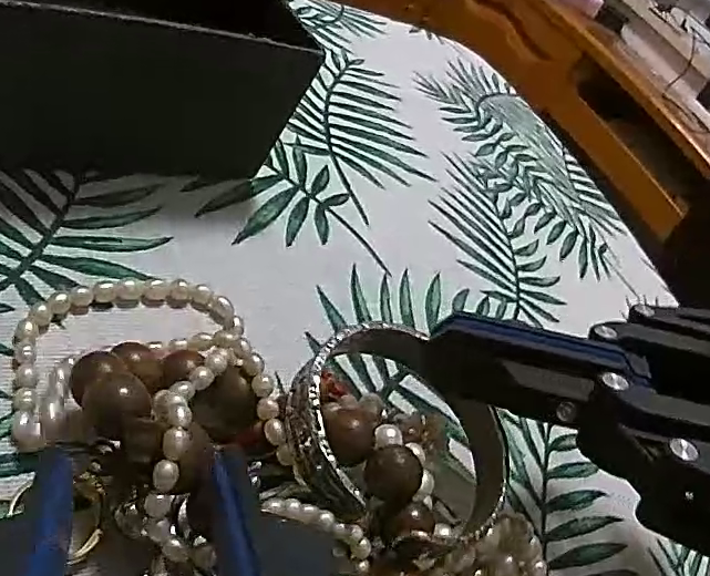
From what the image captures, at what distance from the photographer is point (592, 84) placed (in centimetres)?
132.6

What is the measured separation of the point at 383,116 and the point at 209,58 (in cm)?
16.5

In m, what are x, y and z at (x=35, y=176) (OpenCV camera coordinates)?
(-0.093, -0.034, 0.185)

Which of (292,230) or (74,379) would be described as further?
(292,230)

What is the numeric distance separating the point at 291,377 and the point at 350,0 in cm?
163.6

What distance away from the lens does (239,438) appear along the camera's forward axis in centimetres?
14.6

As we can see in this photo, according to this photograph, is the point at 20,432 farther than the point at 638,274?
No

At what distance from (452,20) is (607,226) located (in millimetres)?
1178

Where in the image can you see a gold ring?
(84, 542)

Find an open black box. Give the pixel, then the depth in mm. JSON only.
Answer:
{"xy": [84, 32], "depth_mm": 155}

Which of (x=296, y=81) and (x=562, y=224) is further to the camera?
(x=562, y=224)

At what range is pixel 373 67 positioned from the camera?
0.377 meters

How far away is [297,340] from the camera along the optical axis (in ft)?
0.660

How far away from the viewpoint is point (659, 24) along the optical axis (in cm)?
151.3

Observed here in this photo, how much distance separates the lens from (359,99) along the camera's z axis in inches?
13.23

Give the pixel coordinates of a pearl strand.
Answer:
(107, 297)

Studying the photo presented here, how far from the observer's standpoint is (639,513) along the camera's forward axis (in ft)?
0.441

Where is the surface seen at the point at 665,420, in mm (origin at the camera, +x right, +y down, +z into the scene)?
(73, 28, 143)

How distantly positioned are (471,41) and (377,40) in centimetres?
113.5

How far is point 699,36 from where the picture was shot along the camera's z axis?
1.467 m

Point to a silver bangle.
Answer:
(477, 431)
